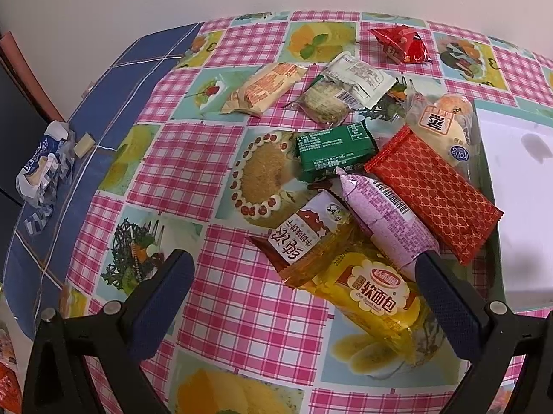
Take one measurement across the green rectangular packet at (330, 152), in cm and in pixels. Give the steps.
Physical size ≈ 7.3 cm
Endpoints: (300, 160), (375, 142)
Apparent size = √((375 − 300)² + (160 − 142)²) = 77 px
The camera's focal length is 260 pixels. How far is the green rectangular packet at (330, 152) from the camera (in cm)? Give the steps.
Depth = focal length × physical size / apparent size = 260 × 7.3 / 77 = 24.6 cm
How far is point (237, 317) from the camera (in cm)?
18.9
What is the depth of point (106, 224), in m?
0.25
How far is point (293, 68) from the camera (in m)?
0.30
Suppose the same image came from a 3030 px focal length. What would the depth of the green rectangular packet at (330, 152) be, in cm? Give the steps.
Depth = focal length × physical size / apparent size = 3030 × 7.3 / 77 = 287.3 cm
